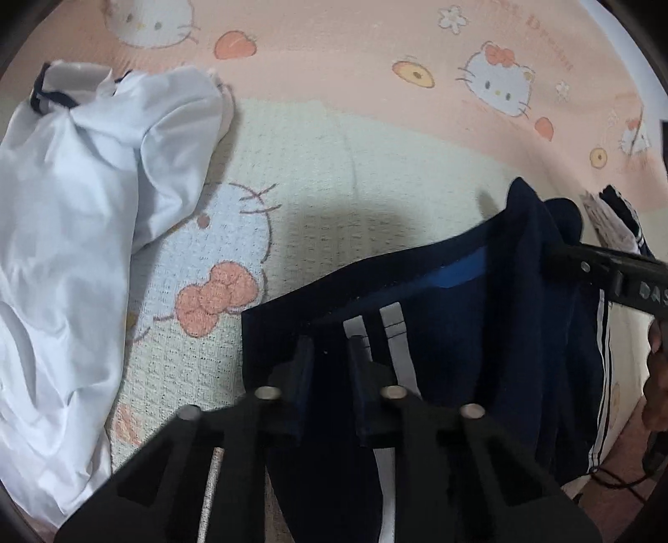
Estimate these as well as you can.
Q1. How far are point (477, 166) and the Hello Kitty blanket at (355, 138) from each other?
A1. about 173 millimeters

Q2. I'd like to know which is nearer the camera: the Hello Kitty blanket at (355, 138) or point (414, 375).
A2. point (414, 375)

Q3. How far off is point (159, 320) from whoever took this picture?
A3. about 149 millimeters

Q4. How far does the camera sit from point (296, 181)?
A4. about 214 millimeters

